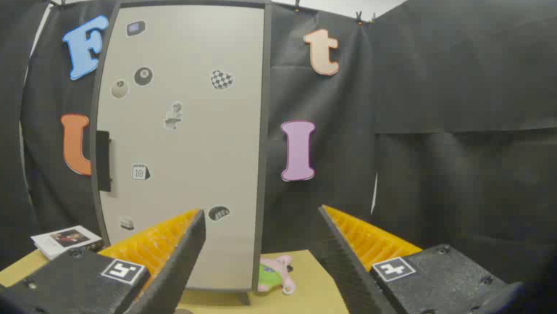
Work out how far the spot at (399,214) is from the camera's viewpoint. Reply in plain English.
=> Approximately 91 cm.
Estimate the true distance between the spot at (421,206) and the spot at (274,194). Reply in plain English.
=> ~62 cm
Which one is deeper in the image, the spot at (433,32) or the spot at (421,206)? Reply in plain English.
=> Farther: the spot at (421,206)
